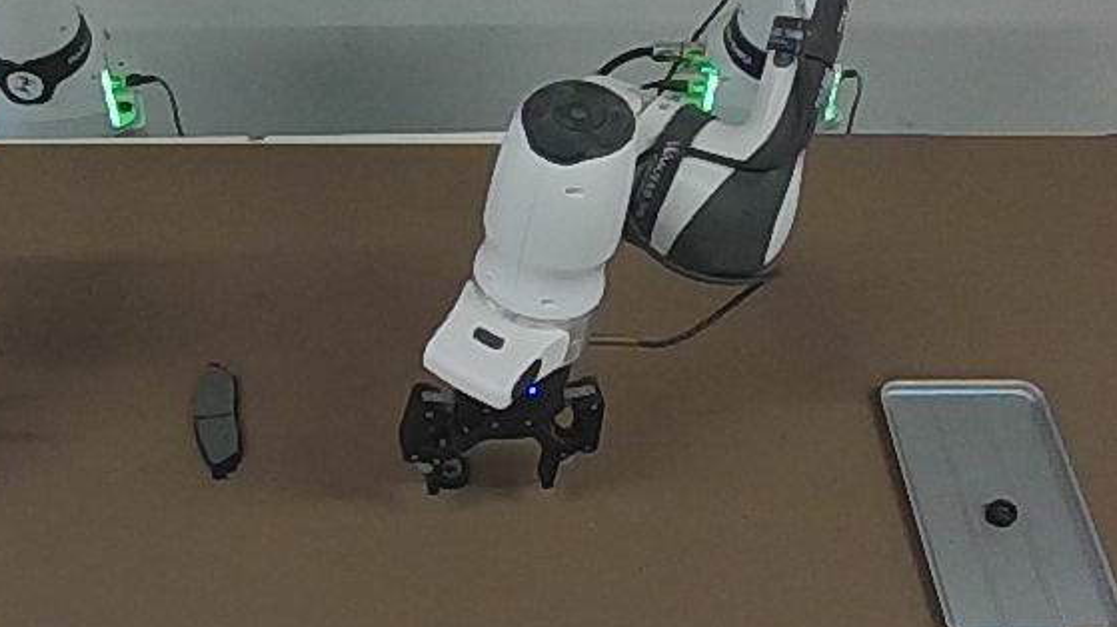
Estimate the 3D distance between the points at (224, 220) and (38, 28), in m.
0.29
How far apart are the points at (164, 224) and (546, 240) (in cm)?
53.7
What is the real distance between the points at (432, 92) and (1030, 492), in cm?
126.6
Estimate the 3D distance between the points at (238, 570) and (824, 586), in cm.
46.0
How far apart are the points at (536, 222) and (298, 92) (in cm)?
135.5
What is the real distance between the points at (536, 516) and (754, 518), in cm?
17.7
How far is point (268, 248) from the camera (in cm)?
116.0
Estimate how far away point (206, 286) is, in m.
1.14
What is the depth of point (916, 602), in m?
0.95
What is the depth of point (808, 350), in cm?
110.0
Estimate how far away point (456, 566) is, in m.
0.97
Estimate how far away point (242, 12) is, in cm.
187.9
